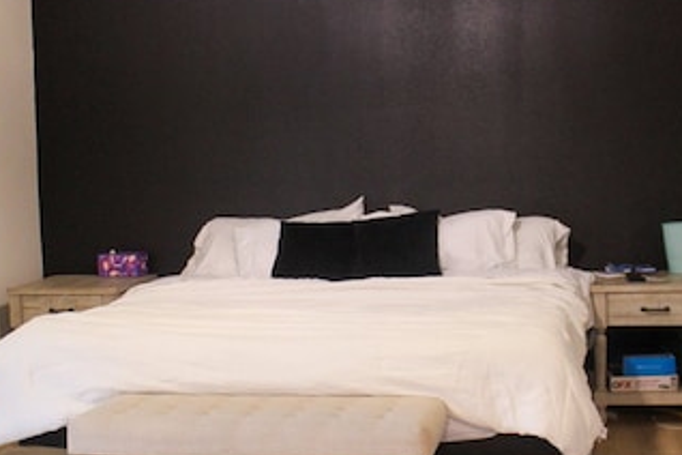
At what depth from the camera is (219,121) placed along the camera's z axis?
5.35 meters

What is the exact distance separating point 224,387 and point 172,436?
365 millimetres

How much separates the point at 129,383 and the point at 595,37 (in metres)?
2.79

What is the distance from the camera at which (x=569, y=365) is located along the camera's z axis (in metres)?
3.23

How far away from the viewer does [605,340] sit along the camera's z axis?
15.1 feet

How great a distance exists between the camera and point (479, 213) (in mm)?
4841

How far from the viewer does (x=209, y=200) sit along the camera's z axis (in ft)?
17.6

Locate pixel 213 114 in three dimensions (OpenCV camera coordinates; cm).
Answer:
(-63, -56, 535)

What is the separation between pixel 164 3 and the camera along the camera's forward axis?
5.38 m

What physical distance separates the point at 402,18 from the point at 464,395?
2461 mm

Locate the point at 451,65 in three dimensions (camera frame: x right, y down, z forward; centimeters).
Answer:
(53, -77, 509)

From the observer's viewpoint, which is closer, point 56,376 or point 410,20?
point 56,376

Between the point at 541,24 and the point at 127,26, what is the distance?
6.72 ft

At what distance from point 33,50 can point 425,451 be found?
11.5 ft

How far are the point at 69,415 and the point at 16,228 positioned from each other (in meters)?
2.10

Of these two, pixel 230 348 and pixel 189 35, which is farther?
pixel 189 35

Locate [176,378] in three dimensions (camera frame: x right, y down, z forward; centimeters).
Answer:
(-52, 48, 336)

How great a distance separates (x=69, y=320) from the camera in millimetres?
3708

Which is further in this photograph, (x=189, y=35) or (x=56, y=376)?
(x=189, y=35)

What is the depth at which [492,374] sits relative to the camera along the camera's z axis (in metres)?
3.19

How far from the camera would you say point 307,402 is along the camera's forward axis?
3.13 metres
